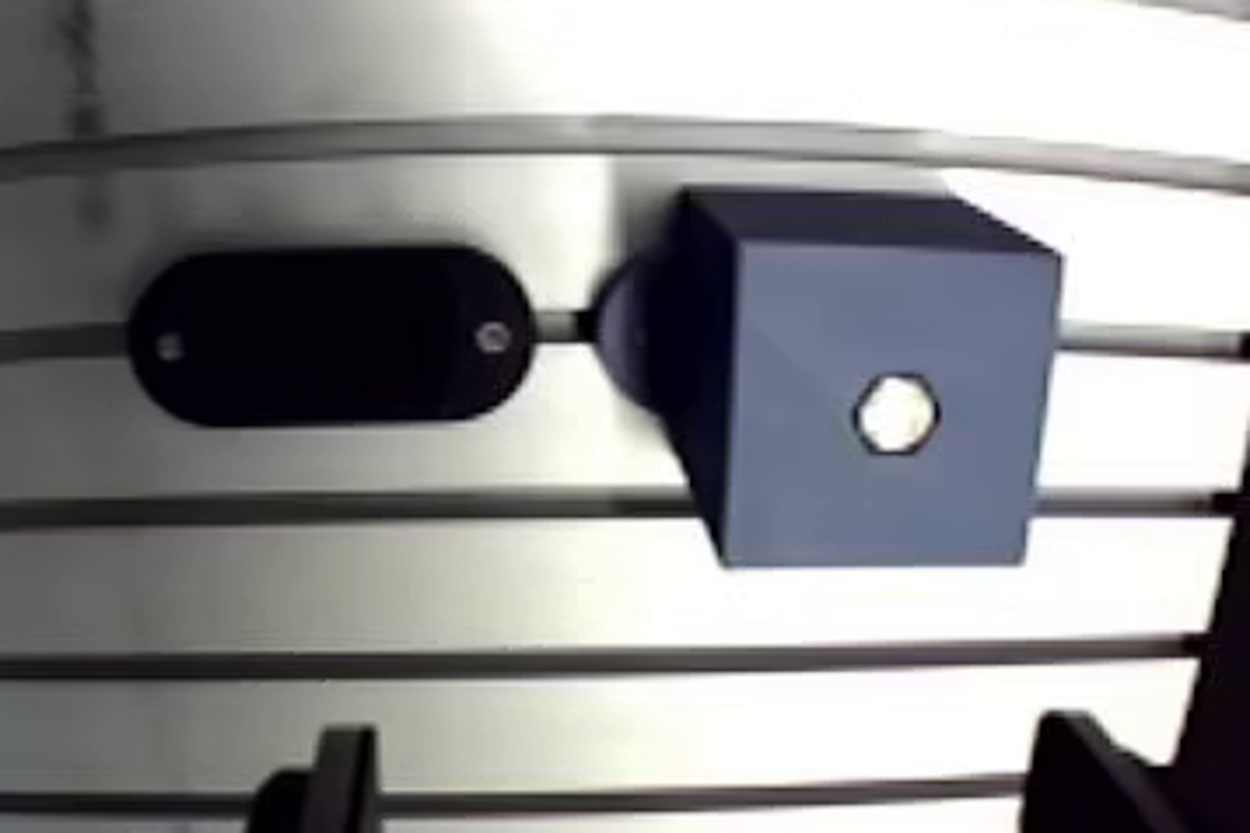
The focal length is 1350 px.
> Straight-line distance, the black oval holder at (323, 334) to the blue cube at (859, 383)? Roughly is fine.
13 centimeters
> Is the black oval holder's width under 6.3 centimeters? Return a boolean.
true
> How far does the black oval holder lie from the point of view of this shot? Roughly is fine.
33 centimeters
